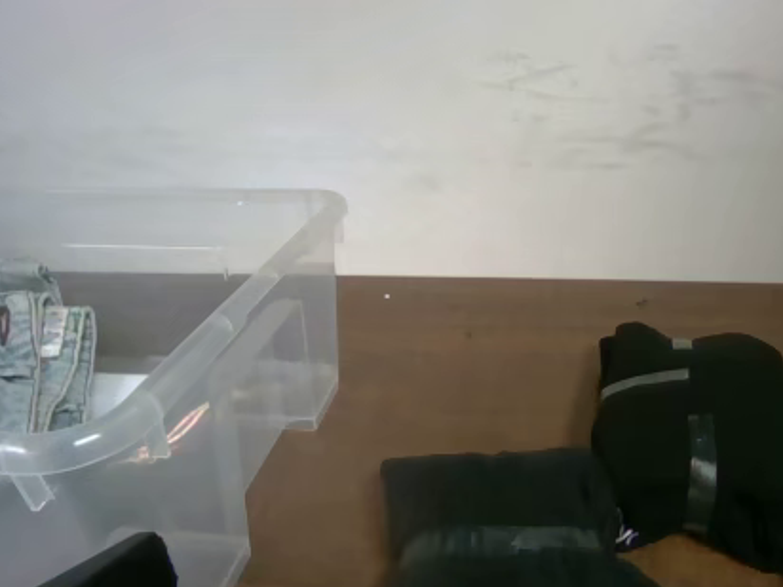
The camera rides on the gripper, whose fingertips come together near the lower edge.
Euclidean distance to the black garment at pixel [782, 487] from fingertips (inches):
9.9
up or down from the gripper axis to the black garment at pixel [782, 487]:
down
